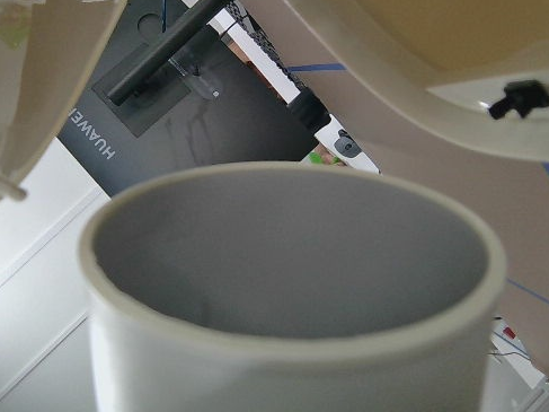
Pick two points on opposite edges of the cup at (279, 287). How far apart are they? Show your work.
True size ≈ 8.2 cm
Endpoints: (90, 287), (503, 287)
Size in pixels = 503 - 90 = 413 px
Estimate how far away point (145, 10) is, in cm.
91.2
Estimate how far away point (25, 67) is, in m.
0.13
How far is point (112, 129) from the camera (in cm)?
86.5
